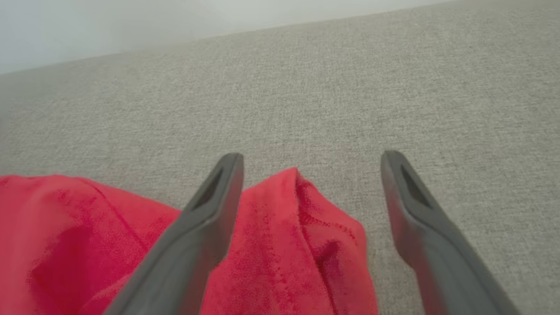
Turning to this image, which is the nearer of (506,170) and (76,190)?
(506,170)

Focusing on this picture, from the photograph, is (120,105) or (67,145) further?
(120,105)

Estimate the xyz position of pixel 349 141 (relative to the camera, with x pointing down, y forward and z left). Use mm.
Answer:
(-8, 172, -35)

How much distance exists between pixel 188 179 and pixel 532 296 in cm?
15.4

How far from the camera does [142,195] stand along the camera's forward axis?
17.9 cm

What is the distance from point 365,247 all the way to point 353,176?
0.124ft

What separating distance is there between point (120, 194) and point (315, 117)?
0.338ft

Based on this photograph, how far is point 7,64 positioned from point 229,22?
344 mm

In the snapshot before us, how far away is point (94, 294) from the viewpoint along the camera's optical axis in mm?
142

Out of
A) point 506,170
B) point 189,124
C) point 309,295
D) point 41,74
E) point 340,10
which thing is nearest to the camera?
point 309,295

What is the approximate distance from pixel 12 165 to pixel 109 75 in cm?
10.5

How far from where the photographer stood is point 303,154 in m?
0.17

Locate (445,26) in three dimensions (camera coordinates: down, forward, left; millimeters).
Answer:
(-100, 244, -125)

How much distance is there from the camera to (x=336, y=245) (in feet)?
0.39

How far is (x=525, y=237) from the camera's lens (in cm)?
11.9

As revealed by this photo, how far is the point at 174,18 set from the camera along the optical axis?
0.46 metres

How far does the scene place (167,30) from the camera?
47.5cm

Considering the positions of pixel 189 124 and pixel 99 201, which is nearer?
pixel 99 201

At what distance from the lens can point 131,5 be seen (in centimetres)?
45.7

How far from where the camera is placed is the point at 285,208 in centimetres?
12.9

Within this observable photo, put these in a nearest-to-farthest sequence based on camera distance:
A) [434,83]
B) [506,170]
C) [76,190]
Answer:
[506,170] < [76,190] < [434,83]

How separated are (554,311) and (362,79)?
15.1cm

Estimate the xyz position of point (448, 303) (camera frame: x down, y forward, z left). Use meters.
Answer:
(0.028, 0.063, -0.032)
